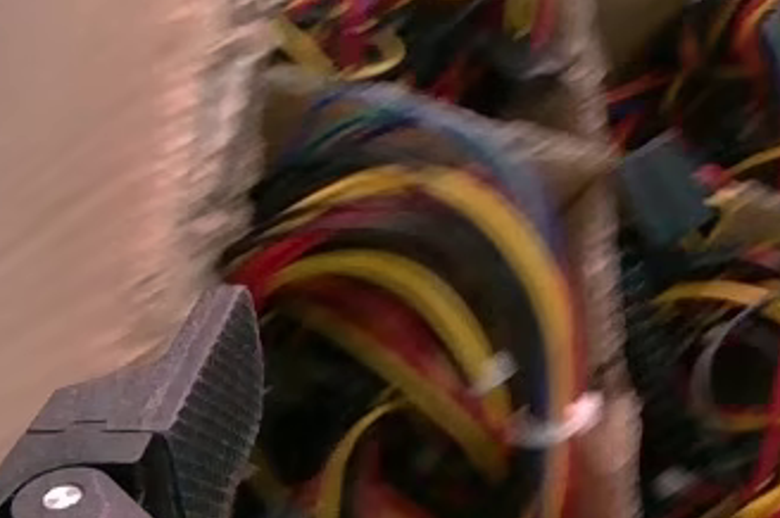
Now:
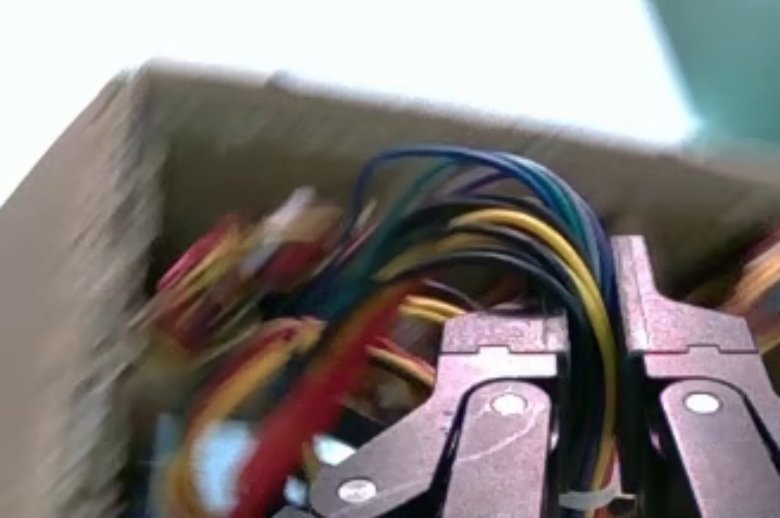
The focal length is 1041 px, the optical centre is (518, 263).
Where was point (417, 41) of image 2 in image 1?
out of view
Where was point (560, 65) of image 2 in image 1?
out of view
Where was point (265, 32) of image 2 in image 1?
out of view
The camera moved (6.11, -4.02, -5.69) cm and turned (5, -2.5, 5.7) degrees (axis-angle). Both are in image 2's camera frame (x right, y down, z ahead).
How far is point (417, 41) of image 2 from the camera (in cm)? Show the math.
Match in image 1: out of view, so can't triangulate
Depth by eye ≈ 75.7 cm
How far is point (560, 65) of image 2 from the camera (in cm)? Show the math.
Match in image 1: out of view, so can't triangulate
Depth by eye ≈ 81.2 cm
